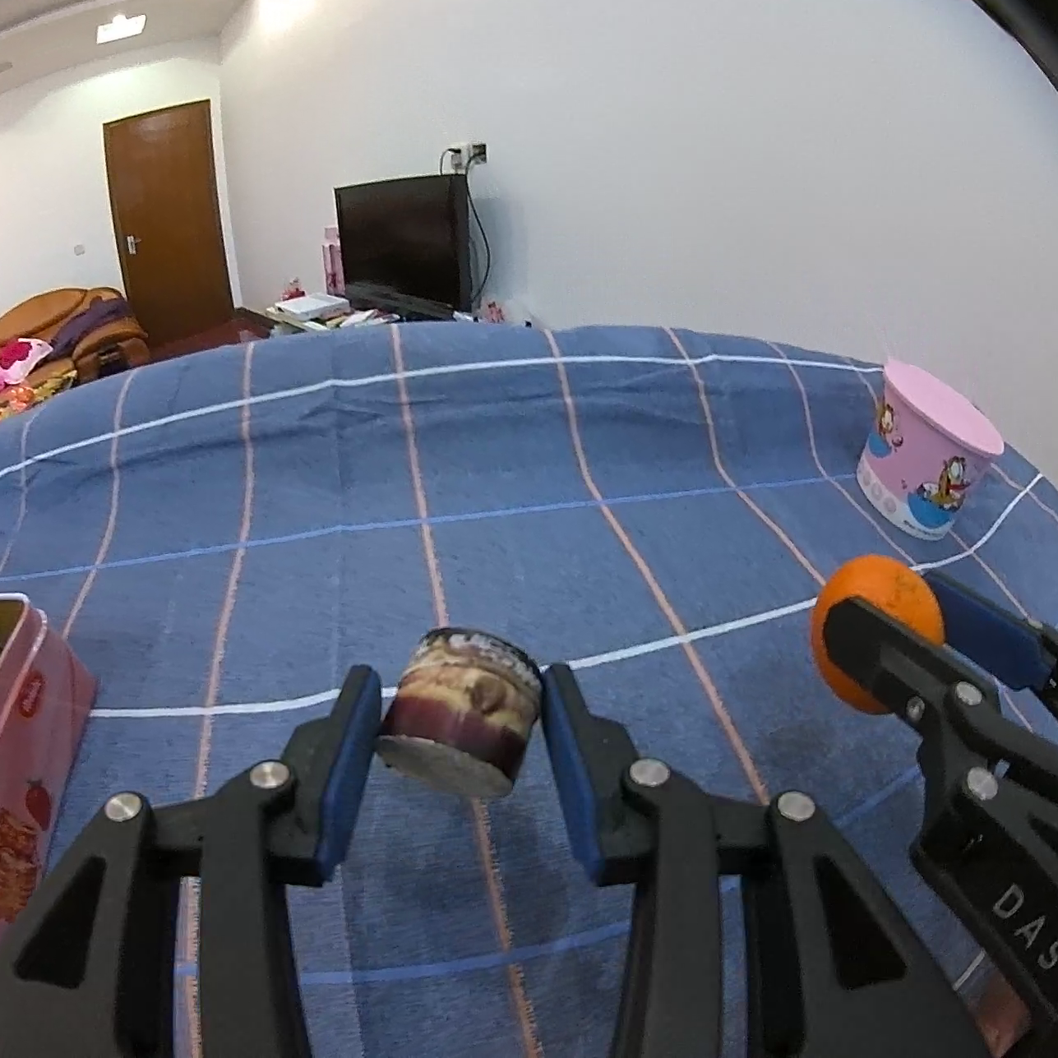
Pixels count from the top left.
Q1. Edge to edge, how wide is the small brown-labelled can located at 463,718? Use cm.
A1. 3.1 centimetres or so.

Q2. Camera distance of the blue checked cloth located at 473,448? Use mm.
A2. It's 258 millimetres away.

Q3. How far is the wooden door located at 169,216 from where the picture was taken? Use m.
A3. Somewhere near 2.736 metres.

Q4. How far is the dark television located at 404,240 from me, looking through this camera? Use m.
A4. The dark television located at 404,240 sits about 1.406 metres away.

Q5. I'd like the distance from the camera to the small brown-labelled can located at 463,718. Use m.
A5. Around 0.097 metres.

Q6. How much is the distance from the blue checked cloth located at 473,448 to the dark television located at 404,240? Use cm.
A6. ~150.7 centimetres

